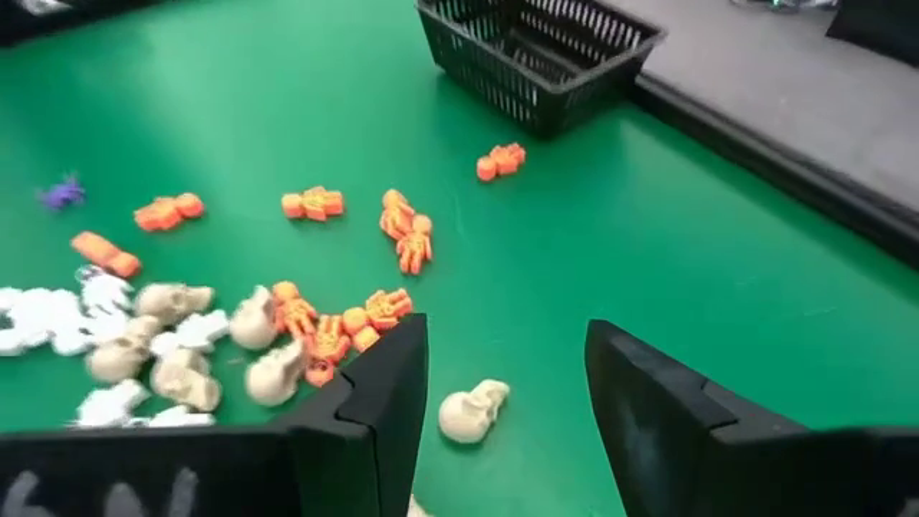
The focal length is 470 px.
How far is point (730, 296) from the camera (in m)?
0.239
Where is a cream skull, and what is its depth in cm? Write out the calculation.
Position in the image: (471, 410)
Edges: (453, 442), (484, 380)
Size in the image = sqrt((484 - 453)**2 + (442 - 380)**2) = 69 px
True size ~ 2.9 cm
Distance = focal length * true size / size in the image = 470 * 2.9 / 69 = 19.8 cm
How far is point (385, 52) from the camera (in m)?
0.401
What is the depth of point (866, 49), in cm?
170.7
